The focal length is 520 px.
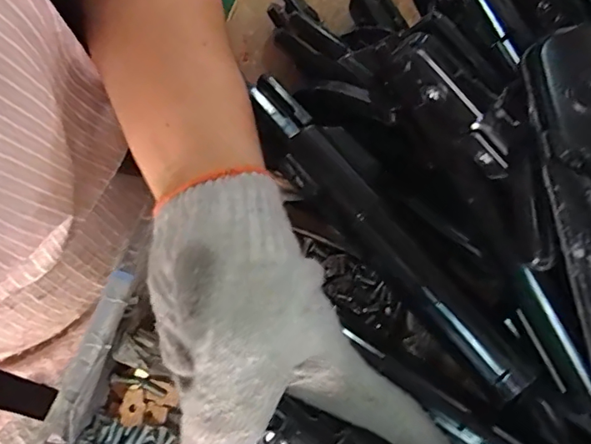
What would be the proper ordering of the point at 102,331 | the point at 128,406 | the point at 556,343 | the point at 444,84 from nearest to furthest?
the point at 444,84, the point at 556,343, the point at 102,331, the point at 128,406

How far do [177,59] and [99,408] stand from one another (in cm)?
20.4

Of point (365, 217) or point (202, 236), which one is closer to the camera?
point (202, 236)

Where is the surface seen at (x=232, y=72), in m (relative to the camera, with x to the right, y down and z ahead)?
(-0.030, -0.074, 0.257)

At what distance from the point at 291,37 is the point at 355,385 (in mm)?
196

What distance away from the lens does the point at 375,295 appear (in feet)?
0.995

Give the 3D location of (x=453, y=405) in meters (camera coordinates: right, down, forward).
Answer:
(0.069, 0.080, 0.223)

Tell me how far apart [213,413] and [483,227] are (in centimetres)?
14.2

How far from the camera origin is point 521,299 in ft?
0.741

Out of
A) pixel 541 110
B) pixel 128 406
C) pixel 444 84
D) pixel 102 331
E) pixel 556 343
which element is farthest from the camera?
pixel 128 406

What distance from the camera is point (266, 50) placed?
0.343 metres

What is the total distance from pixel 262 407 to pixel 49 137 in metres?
0.155

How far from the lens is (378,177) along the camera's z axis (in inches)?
10.22

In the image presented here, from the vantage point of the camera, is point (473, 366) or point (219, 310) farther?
point (473, 366)

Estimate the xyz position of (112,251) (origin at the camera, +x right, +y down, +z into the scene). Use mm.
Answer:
(-125, 20, 363)

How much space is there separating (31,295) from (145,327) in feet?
0.328

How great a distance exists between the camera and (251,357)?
0.183m

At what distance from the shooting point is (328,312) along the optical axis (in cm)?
20.8

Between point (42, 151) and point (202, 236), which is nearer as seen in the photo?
point (202, 236)

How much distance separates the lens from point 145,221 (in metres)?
0.282

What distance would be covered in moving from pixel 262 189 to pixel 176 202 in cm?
3.7

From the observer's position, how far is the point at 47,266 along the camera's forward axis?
11.64 inches

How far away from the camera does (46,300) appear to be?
0.346m
